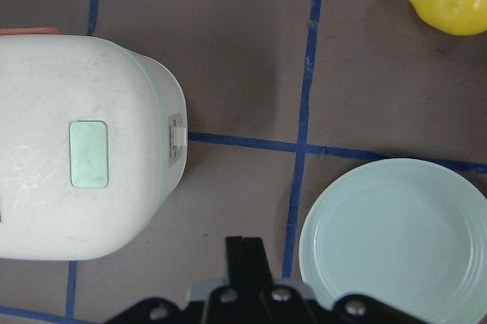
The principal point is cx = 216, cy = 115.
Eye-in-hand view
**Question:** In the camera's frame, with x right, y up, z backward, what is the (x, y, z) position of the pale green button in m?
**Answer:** [-0.084, -0.013, -0.261]

